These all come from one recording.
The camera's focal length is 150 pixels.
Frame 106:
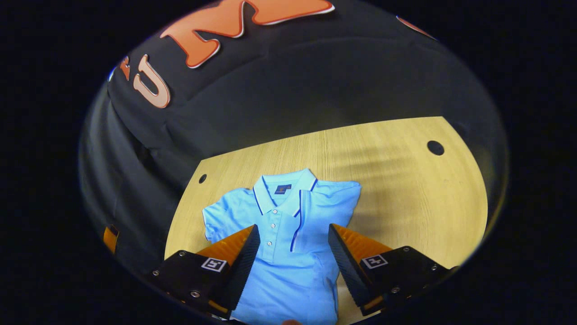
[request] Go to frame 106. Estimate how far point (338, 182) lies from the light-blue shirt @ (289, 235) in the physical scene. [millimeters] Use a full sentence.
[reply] Taking depth into account, the light-blue shirt @ (289, 235) and point (338, 182) are 158 millimeters apart.
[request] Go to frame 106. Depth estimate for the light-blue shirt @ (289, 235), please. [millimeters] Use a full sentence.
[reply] Relative to the camera, the light-blue shirt @ (289, 235) sits at a depth of 252 millimeters.
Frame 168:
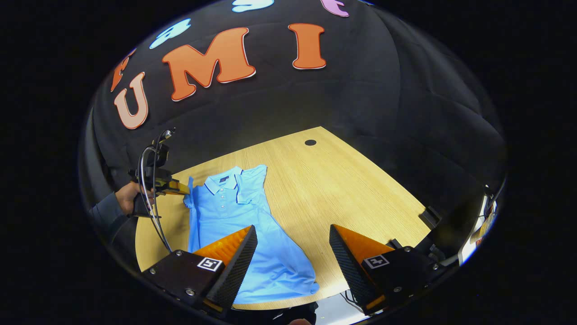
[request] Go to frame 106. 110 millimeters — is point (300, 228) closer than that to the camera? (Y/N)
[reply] N
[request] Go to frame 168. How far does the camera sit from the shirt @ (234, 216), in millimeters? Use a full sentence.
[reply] Relative to the camera, the shirt @ (234, 216) sits at a depth of 356 millimeters.
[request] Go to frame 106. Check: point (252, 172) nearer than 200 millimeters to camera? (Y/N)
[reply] N
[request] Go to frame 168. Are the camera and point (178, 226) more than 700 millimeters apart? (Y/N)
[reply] N
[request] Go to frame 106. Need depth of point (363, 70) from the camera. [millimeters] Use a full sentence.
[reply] The depth of point (363, 70) is 202 millimeters.
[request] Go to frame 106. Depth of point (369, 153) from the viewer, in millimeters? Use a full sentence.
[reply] The range from the camera to point (369, 153) is 303 millimeters.
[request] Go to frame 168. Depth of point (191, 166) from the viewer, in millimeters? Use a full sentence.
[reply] The depth of point (191, 166) is 639 millimeters.
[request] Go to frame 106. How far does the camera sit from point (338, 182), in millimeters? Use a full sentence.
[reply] The distance from the camera to point (338, 182) comes out to 290 millimeters.
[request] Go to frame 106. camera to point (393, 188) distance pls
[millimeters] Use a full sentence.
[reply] The depth of point (393, 188) is 226 millimeters.
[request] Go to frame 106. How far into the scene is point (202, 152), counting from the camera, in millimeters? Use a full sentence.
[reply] The z-distance from the camera to point (202, 152) is 605 millimeters.
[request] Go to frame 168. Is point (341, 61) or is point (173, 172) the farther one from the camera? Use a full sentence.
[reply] Checking point (341, 61) against point (173, 172), the farther from the camera turns out to be point (173, 172).
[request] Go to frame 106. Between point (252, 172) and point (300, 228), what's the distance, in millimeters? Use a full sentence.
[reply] The direct distance between point (252, 172) and point (300, 228) works out to 257 millimeters.
